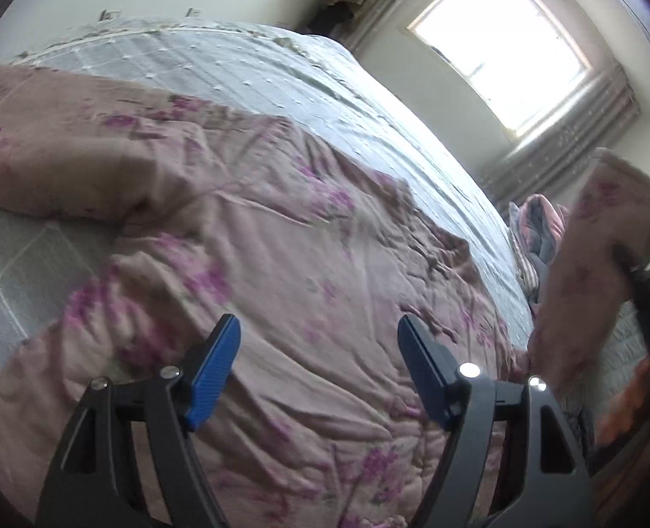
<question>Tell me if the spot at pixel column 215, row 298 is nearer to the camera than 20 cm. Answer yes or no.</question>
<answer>yes</answer>
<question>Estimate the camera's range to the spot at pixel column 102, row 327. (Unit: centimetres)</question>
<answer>8.7 cm</answer>
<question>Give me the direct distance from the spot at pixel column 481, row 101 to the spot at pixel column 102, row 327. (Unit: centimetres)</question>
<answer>247.4 cm</answer>
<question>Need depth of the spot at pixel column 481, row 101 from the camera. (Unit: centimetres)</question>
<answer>159.0 cm</answer>
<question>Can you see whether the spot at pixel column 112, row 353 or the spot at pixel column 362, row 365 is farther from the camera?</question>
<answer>the spot at pixel column 362, row 365</answer>
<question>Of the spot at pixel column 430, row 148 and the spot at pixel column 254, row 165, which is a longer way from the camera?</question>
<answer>the spot at pixel column 430, row 148</answer>
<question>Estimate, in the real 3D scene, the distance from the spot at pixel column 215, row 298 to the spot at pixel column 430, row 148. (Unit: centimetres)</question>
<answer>101.2 cm</answer>
